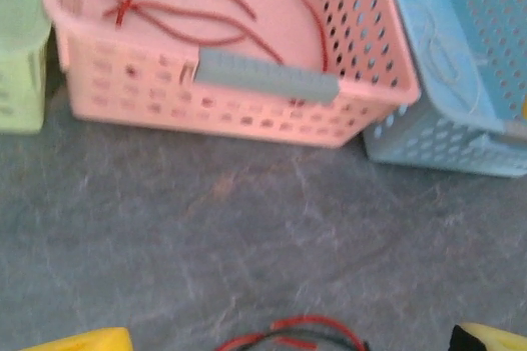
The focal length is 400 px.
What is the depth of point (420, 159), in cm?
32.6
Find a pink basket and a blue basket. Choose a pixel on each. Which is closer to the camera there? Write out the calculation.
Pink basket: at (135, 76), depth: about 20.2 cm
Blue basket: at (483, 36), depth: about 44.7 cm
Depths: 20.2 < 44.7
Closer: pink basket
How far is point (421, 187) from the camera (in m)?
0.34
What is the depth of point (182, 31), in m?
0.29
